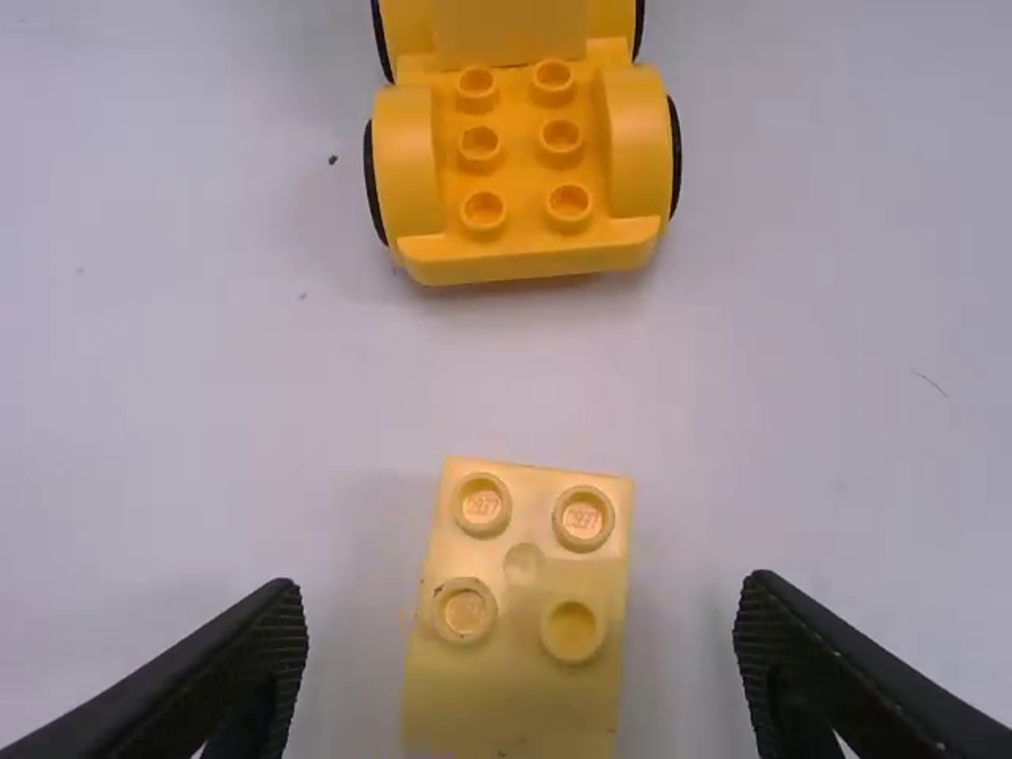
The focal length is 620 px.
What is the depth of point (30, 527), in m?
0.120
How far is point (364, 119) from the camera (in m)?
0.153
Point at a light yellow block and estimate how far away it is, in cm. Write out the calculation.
Position in the image: (522, 609)
Edges: (418, 604), (623, 623)
Span in the image = √((623 - 418)² + (623 - 604)²) = 206 px
Actual span ≈ 3.0 cm
Distance = focal length · actual span / span in the image = 620 · 3.0 / 206 = 9.0 cm
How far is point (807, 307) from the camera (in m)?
0.130
